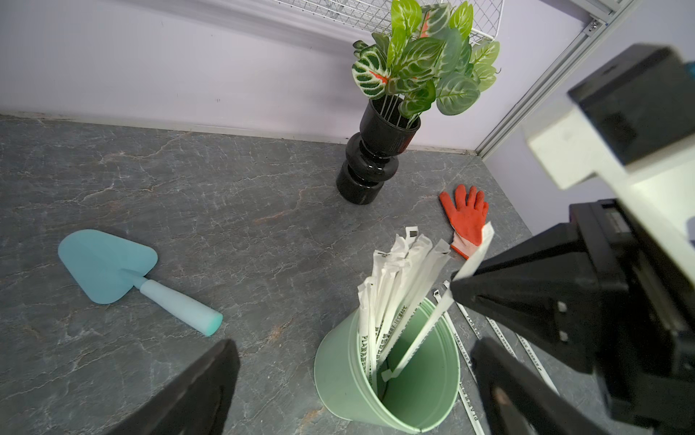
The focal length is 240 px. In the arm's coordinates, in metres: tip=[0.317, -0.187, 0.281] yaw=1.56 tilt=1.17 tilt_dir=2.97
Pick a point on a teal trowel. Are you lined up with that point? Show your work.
Teal trowel: at (107, 261)
Where the gripper would land if lowered vertically: (273, 400)
Offset right in the image ≈ -0.223 m
Offset up in the image ≈ 0.125 m
Image right, in the arm's axes = (cos(yaw), sin(yaw)) = (cos(1.56), sin(1.56)) = (0.011, 1.000)
Image up, in the arm's axes = (-sin(yaw), cos(yaw)) = (-1.000, 0.011)
Move = offset right × image right + offset up × image up = -0.223 × (0.011, 1.000) + 0.125 × (-1.000, 0.011) = (-0.127, -0.222) m
New position = tip + move = (0.317, -0.187) + (-0.127, -0.222) = (0.190, -0.409) m
Distance to move = √((-0.127)² + (-0.222)²) = 0.256 m
Lined up (within 0.02 m)? 0.256 ≥ 0.02, so no
